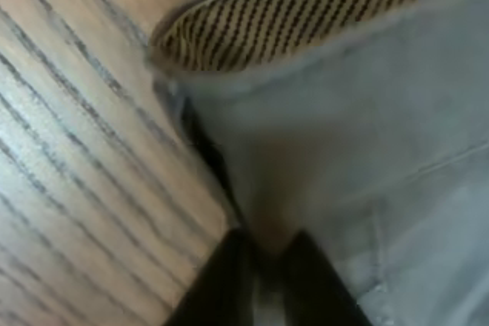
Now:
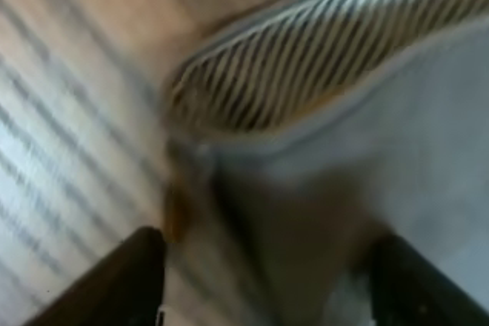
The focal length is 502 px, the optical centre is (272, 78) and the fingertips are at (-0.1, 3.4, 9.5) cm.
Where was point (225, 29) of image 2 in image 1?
out of view
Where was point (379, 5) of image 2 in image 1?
out of view
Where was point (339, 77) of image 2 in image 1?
[322, 29]
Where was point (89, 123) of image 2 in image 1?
[91, 73]
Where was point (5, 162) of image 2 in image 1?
[13, 110]
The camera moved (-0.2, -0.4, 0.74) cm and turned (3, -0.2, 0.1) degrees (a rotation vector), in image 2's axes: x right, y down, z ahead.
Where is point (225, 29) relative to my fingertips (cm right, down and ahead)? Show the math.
Same point in image 1: out of view, so can't triangulate
Depth by eye ~ 9.2 cm
Right of the camera = (x - centre x) * depth / focal length = (225 - 272) * 9.2 / 502 = -0.9 cm
Down from the camera = (y - centre y) * depth / focal length = (29 - 78) * 9.2 / 502 = -0.9 cm
From the fingertips = (right, down, depth) - fingertips = (-0.9, -0.9, 9.2) - (-0.1, 3.4, 9.5) = (-0.8, -4.3, -0.3) cm
Between the fingers? no
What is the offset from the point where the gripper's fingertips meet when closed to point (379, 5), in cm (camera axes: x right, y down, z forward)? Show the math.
Same point in image 1: out of view, so can't triangulate
Depth by eye ~ 9.1 cm
Right of the camera = (x - centre x) * depth / focal length = (379 - 272) * 9.1 / 502 = 1.9 cm
Down from the camera = (y - centre y) * depth / focal length = (5 - 78) * 9.1 / 502 = -1.3 cm
From the fingertips = (right, down, depth) - fingertips = (1.9, -1.3, 9.1) - (-0.1, 3.4, 9.5) = (2.0, -4.7, -0.4) cm
Between the fingers? no
